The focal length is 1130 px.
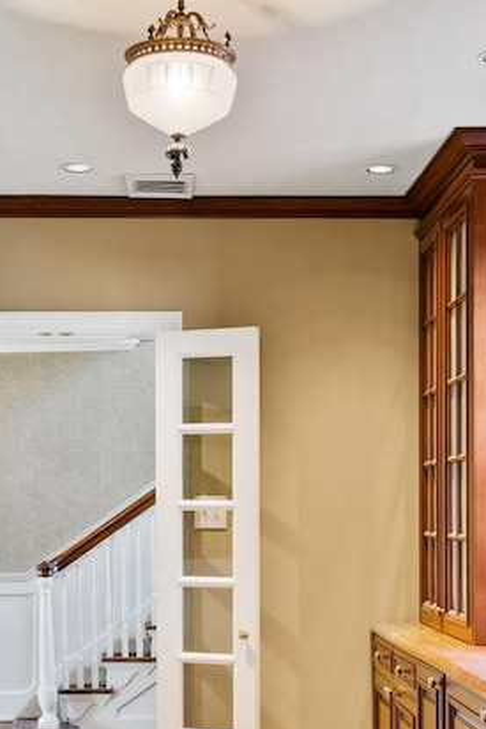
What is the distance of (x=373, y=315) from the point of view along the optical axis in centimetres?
495

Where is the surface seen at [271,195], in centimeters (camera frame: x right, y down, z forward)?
(11, -69, 492)

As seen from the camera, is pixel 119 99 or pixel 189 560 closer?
pixel 119 99

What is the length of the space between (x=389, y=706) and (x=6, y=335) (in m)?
2.23

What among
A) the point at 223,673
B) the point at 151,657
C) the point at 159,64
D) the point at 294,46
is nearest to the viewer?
the point at 159,64

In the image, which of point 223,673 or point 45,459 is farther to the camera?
point 45,459

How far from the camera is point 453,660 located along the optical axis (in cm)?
336

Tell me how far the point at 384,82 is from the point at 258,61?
1.43ft

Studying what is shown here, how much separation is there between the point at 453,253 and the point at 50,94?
1.66m

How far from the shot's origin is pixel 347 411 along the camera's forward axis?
487cm

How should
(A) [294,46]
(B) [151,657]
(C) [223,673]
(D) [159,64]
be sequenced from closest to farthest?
(D) [159,64] < (A) [294,46] < (C) [223,673] < (B) [151,657]

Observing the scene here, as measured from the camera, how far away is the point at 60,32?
10.6 ft

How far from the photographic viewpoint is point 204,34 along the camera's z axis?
2912 millimetres

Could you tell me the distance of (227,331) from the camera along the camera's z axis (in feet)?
15.3

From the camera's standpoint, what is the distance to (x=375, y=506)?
481 cm

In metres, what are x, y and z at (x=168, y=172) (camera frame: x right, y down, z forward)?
(-0.29, -0.73, 4.55)

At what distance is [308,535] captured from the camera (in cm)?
477

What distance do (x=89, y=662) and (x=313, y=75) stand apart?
14.6 feet

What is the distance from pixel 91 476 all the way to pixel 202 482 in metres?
3.91

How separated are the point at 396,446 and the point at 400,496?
21 cm

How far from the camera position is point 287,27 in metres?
3.23

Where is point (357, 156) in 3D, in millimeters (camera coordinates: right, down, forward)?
(421, -752, 4414)
